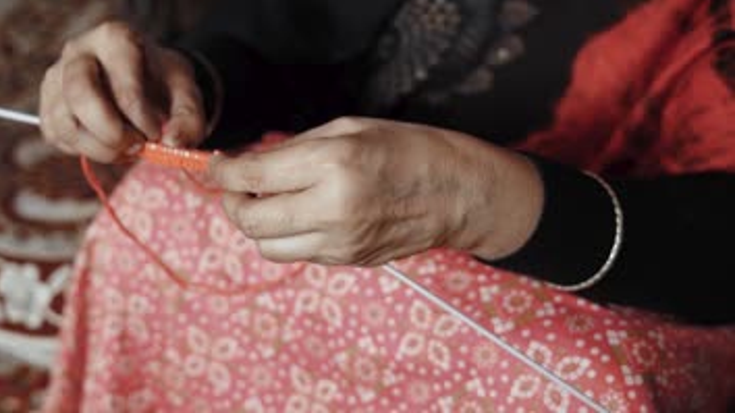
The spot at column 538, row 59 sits 0.767 metres from the camera.
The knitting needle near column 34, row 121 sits 0.703 metres from the camera.
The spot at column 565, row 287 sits 0.658 metres from the camera.
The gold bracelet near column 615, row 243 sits 0.647 metres from the camera.
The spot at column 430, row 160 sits 0.608 metres from the camera.
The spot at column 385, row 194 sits 0.599 metres from the camera.
